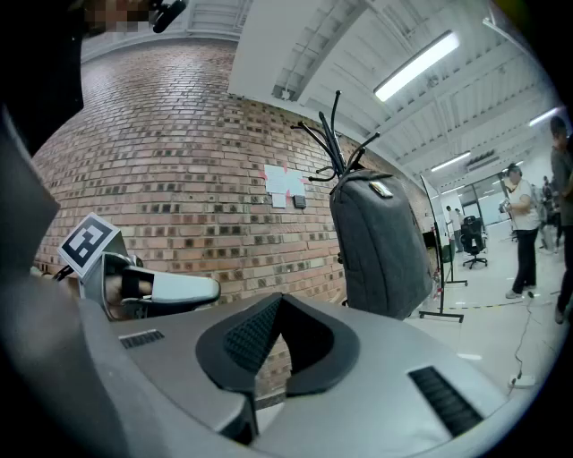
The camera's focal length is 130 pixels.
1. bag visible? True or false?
True
